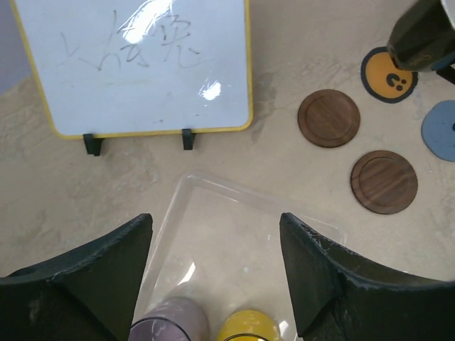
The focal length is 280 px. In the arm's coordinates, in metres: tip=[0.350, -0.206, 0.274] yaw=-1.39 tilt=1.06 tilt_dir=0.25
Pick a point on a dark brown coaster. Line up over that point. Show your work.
Dark brown coaster: at (382, 175)
Where the gripper would land: (244, 229)
Gap right in the image ≈ 0.194 m
Gap up in the image ≈ 0.072 m
Image right, in the arm's axes = (cos(yaw), sin(yaw)) = (cos(-1.39), sin(-1.39)) = (0.180, -0.984)
Image up, in the arm's axes = (-sin(yaw), cos(yaw)) = (0.984, 0.180)
Move = gap right × image right + gap up × image up = 0.194 × (0.180, -0.984) + 0.072 × (0.984, 0.180) = (0.106, -0.178) m
Goal = tip + move = (0.350, -0.206) + (0.106, -0.178) = (0.456, -0.384) m
Distance to move = √(0.106² + (-0.178)²) = 0.207 m
Lined up already (within 0.02 m)? 0.207 ≥ 0.02, so no
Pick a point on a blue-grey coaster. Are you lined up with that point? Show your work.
Blue-grey coaster: at (438, 126)
Where the gripper would land: (244, 229)
Gap right in the image ≈ 0.279 m
Gap up in the image ≈ 0.144 m
Image right, in the arm's axes = (cos(yaw), sin(yaw)) = (cos(-1.39), sin(-1.39)) = (0.180, -0.984)
Image up, in the arm's axes = (-sin(yaw), cos(yaw)) = (0.984, 0.180)
Move = gap right × image right + gap up × image up = 0.279 × (0.180, -0.984) + 0.144 × (0.984, 0.180) = (0.192, -0.249) m
Goal = tip + move = (0.350, -0.206) + (0.192, -0.249) = (0.542, -0.455) m
Distance to move = √(0.192² + (-0.249)²) = 0.314 m
Lined up (within 0.02 m)? 0.314 ≥ 0.02, so no
